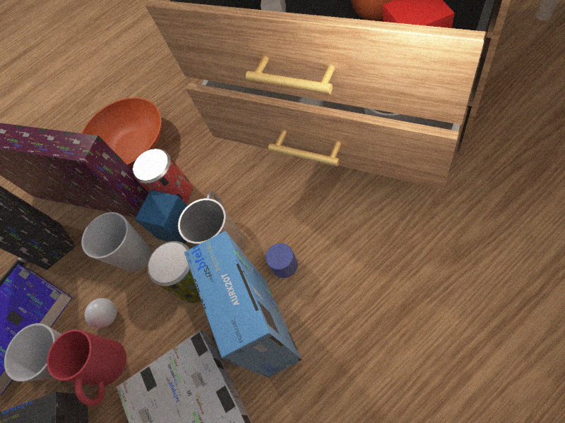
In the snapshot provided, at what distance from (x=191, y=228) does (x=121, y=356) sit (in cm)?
24.1

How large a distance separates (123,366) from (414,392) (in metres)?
0.46

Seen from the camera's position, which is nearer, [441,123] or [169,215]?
[441,123]

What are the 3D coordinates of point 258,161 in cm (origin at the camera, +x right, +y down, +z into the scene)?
(-4.9, -10.0, 82.2)

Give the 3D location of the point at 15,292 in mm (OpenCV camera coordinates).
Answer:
(-500, 151, 762)

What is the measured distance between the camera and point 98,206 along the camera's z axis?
82.9 centimetres

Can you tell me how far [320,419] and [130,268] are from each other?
41.7cm

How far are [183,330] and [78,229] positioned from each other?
0.34m

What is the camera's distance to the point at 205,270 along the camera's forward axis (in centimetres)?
49.6

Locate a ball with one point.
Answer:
[100,313]

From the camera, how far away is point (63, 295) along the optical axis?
74.9cm

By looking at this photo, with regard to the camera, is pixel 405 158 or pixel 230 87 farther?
pixel 230 87

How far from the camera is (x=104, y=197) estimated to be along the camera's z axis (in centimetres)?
75.8

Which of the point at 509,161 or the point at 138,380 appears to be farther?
the point at 509,161

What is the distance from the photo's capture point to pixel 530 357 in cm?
56.7

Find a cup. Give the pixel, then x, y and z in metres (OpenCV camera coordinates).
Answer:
(30, 353), at (-0.421, 0.237, 0.681)

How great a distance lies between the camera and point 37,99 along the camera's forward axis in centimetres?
106.6

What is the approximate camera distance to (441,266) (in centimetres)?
65.0

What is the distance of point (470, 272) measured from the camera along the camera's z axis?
636 millimetres
